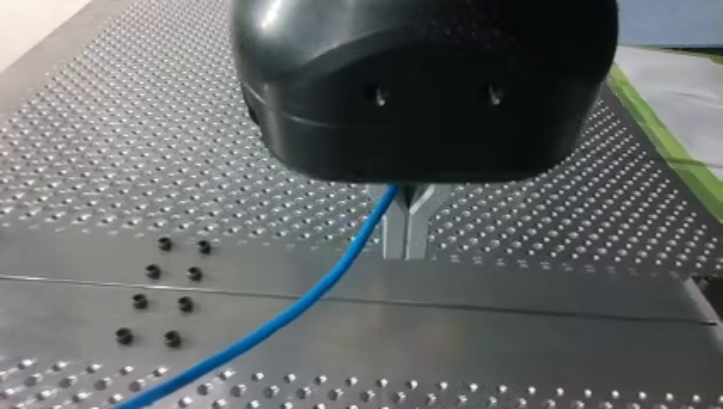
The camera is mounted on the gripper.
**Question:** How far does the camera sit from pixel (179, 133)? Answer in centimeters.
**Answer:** 53.9 cm

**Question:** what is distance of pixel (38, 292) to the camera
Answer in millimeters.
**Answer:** 358 mm

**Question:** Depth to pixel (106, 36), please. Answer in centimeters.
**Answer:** 70.5 cm

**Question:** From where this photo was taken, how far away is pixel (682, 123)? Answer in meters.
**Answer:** 0.734 m

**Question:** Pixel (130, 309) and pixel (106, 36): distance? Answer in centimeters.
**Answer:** 50.4 cm

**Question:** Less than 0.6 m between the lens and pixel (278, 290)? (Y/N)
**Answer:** Y

